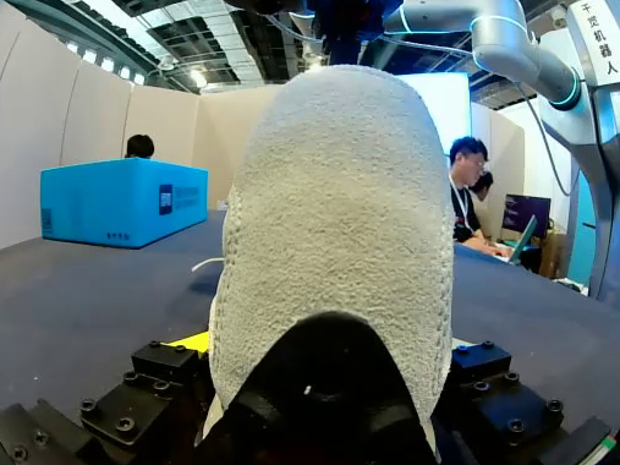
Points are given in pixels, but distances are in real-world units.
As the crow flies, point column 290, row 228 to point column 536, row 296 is 0.33 meters.
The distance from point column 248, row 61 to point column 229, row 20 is 1.29 meters.
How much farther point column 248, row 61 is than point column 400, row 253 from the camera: 4.10 meters.
